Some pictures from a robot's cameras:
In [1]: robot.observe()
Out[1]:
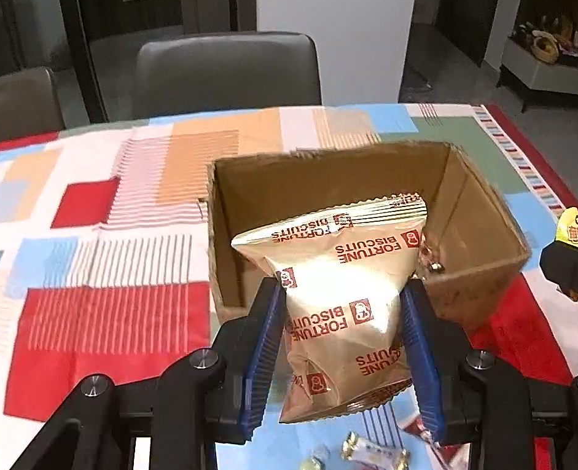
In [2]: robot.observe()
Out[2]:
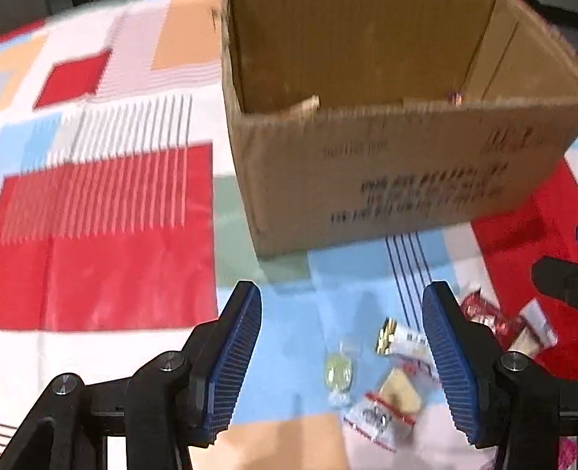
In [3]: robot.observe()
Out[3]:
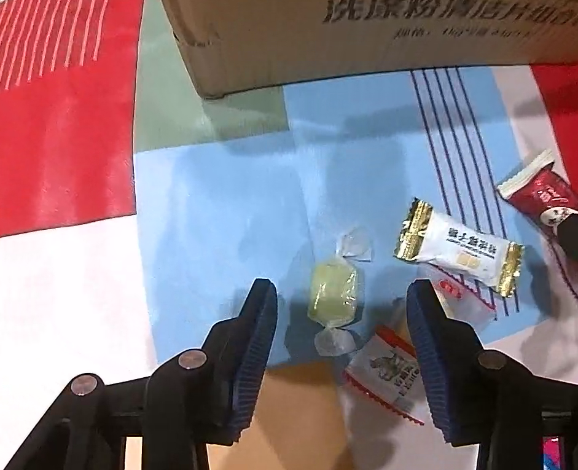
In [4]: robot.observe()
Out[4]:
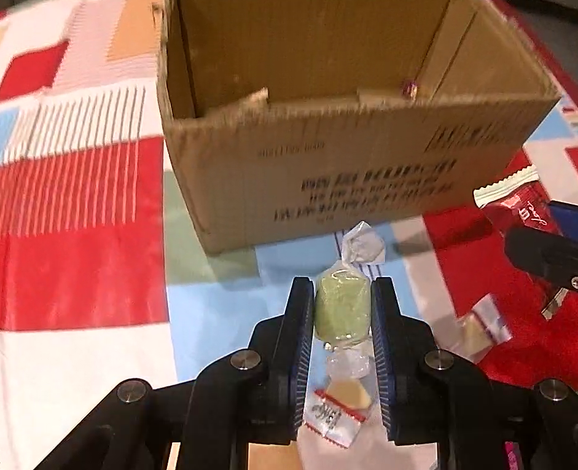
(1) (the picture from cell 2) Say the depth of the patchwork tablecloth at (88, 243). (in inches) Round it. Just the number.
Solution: 12
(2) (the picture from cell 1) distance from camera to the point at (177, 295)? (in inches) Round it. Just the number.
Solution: 16
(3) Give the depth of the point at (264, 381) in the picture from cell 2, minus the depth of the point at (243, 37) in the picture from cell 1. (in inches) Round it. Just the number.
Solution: -16
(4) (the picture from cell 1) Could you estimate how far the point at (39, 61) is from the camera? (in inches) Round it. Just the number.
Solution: 61
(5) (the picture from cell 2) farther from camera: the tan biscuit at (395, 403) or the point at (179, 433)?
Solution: tan biscuit at (395, 403)
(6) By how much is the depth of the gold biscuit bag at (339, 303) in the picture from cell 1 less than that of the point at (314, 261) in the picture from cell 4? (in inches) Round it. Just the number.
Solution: 7
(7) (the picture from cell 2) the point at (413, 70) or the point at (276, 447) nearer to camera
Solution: point at (276, 447)
